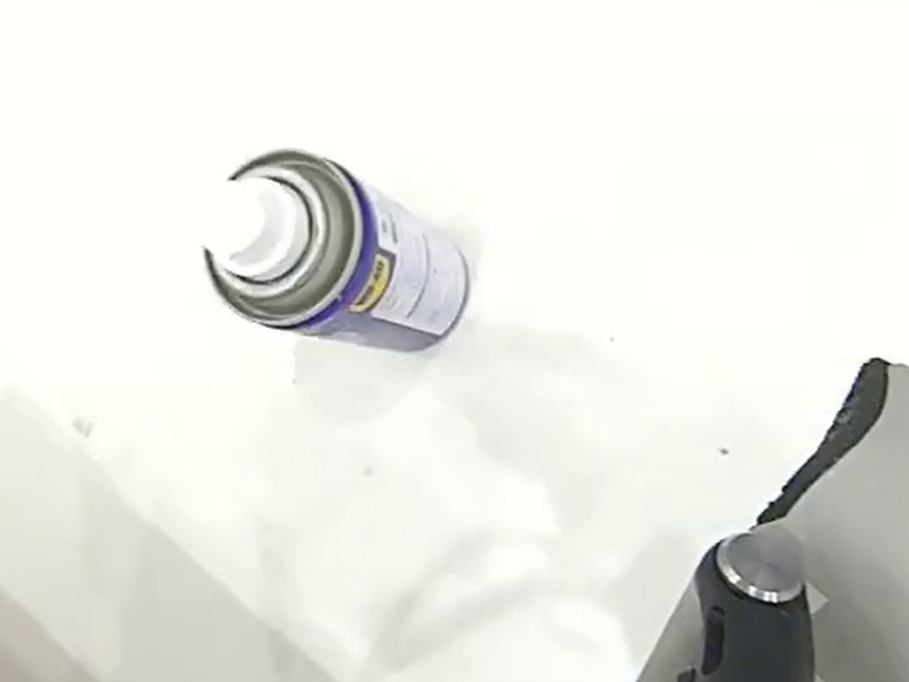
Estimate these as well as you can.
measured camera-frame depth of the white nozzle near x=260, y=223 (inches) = 7.4
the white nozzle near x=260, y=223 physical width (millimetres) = 23
